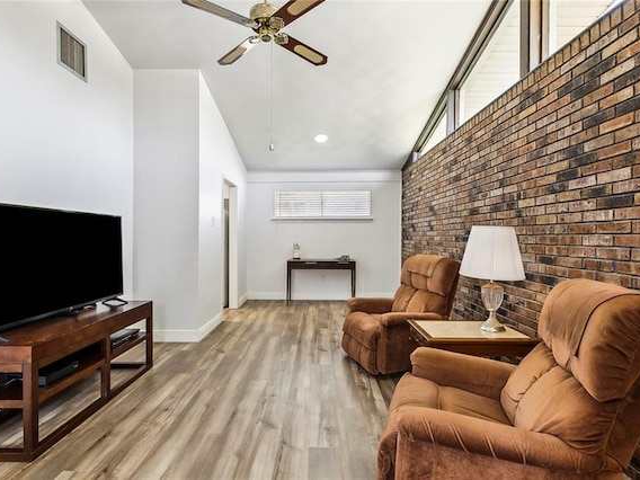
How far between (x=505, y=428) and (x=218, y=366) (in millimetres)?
2594

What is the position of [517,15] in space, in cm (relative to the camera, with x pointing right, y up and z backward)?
(157, 179, -304)

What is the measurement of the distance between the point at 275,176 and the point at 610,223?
5.38 meters

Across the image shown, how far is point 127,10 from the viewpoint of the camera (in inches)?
126

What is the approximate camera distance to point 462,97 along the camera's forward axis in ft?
13.7

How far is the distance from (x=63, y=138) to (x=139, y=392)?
6.77 feet

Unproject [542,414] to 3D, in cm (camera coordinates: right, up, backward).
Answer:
(79, -62, -137)

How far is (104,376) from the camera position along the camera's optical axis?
254cm

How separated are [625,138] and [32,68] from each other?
3.60 m

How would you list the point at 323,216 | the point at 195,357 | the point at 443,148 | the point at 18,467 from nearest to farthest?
1. the point at 18,467
2. the point at 195,357
3. the point at 443,148
4. the point at 323,216

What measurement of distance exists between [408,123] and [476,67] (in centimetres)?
136

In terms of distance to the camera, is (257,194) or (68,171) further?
(257,194)

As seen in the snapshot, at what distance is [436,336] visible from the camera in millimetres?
2247

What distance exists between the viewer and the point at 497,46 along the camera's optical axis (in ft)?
11.1

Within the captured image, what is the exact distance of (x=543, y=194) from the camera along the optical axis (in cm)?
241

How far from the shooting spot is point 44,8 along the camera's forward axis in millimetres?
2689

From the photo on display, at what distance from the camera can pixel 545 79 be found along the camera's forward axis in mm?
2410

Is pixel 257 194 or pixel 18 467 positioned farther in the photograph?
pixel 257 194

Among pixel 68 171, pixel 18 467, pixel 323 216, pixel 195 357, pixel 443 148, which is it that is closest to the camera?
pixel 18 467

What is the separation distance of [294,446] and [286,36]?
2.45 m

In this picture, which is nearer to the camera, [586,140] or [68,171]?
[586,140]

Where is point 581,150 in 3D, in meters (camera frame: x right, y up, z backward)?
(1.42, 0.49, -2.08)

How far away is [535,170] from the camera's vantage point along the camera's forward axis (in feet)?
8.21
